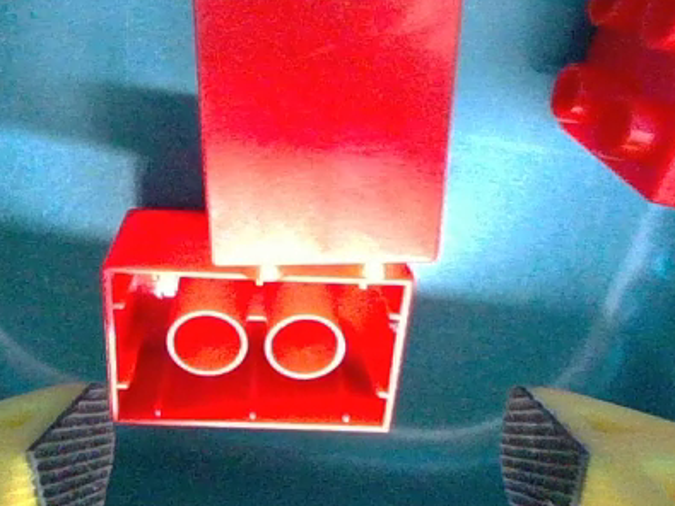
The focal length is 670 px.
Left/right offset of the red lego at pixel [294, 347] with respect to the end effector?

0.2cm left.

how much further forward from fingertips to the red lego at pixel [294, 347]

Roughly 2.0cm.

